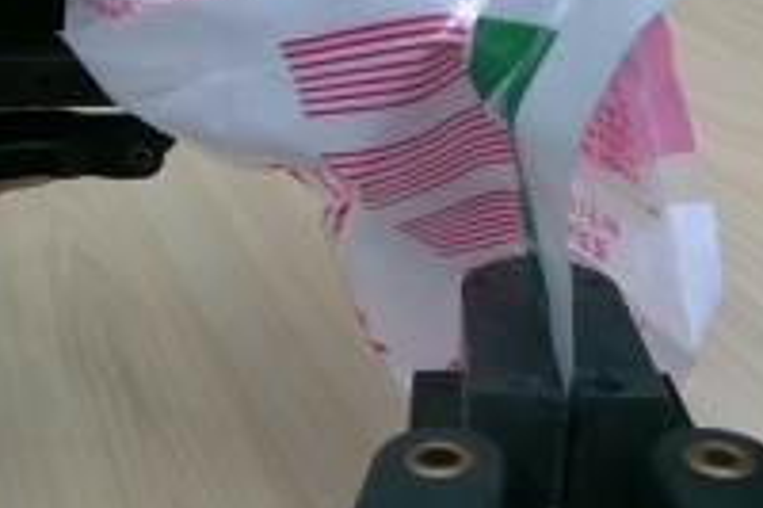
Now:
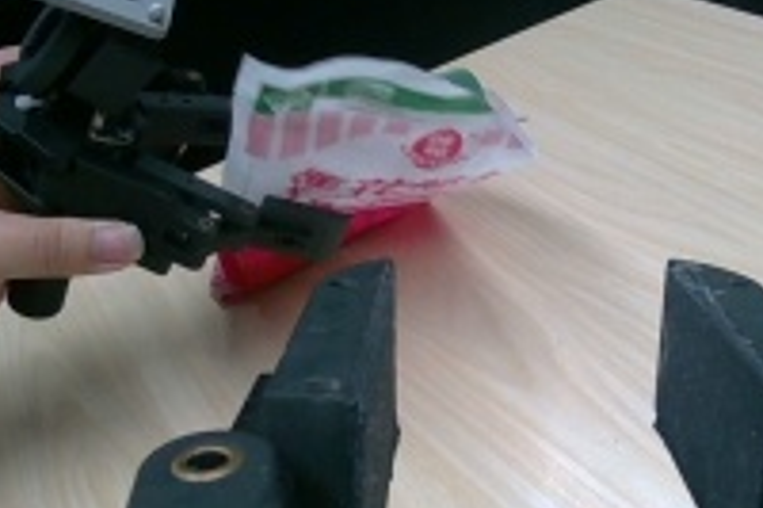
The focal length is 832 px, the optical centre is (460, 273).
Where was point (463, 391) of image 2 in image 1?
hidden
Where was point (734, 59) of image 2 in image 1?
out of view
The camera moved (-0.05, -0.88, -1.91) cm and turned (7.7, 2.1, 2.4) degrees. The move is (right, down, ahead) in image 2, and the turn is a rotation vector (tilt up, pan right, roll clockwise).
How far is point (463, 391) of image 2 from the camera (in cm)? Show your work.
Match in image 1: hidden, so can't triangulate
Estimated depth: about 35.6 cm
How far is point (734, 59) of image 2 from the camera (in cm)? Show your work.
Match in image 1: out of view, so can't triangulate
Estimated depth: about 56.6 cm
